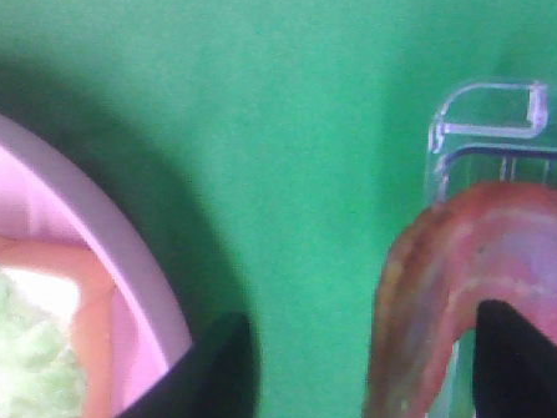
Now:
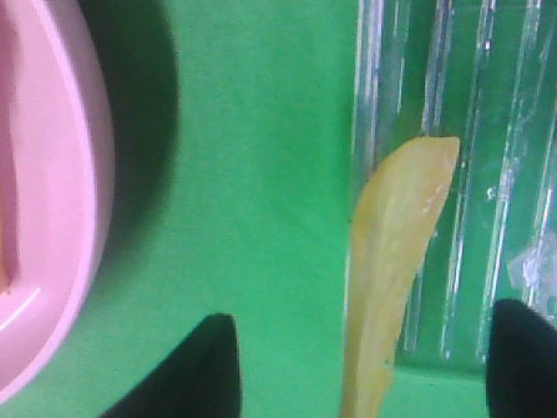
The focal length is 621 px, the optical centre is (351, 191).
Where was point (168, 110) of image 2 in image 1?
[257, 389]
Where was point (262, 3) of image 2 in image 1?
[337, 314]
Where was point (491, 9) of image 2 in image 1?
hidden
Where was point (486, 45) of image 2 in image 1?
hidden
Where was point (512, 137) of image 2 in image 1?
out of view
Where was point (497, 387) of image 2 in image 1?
on the gripper
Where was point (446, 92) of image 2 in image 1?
hidden
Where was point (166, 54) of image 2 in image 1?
[257, 346]
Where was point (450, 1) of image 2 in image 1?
hidden
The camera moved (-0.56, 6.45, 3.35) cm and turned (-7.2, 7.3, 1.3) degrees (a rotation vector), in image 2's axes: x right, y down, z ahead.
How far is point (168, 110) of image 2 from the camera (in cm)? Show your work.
Same point in image 1: (257, 389)
Lens distortion: small
With the camera's turn undone = (257, 389) rotated by (7.2, -7.3, -1.3) degrees = (182, 313)
Parallax in y = 313 - 110 = 203 px
Pixels from centre = 313 - 191 = 122 px
Depth = (focal length · move down - pixels from centre · move ahead) / parallax = (621 · 6.45 - 122 · 3.35) / 203 = (4005.45 - 408.7) / 203 = 3596.75 / 203 = 17.7 cm
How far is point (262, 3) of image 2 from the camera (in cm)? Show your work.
Same point in image 1: (337, 314)
Lens distortion: small
With the camera's turn undone = (337, 314) rotated by (7.2, -7.3, -1.3) degrees = (260, 236)
Parallax in y = 236 - 3 = 233 px
Pixels from centre = 236 - 191 = 45 px
Depth = (focal length · move down - pixels from centre · move ahead) / parallax = (621 · 6.45 - 45 · 3.35) / 233 = (4005.45 - 150.75) / 233 = 3854.7 / 233 = 16.5 cm
